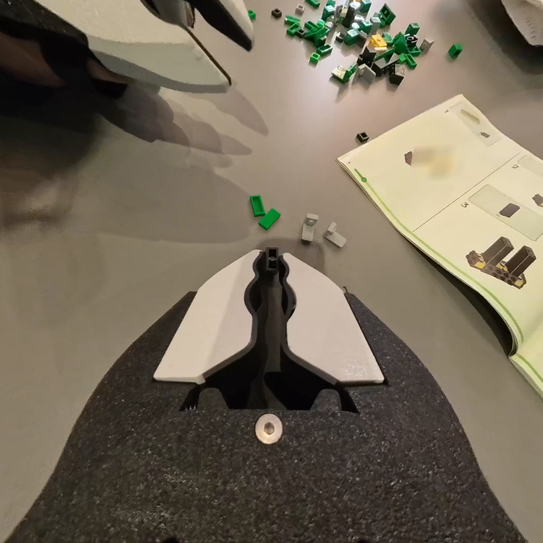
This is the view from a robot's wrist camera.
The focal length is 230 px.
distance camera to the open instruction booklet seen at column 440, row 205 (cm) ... 19
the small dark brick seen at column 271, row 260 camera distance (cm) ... 14
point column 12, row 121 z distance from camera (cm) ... 16
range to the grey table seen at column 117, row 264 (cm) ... 14
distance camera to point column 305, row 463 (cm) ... 4
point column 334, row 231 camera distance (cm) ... 16
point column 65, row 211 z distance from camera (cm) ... 15
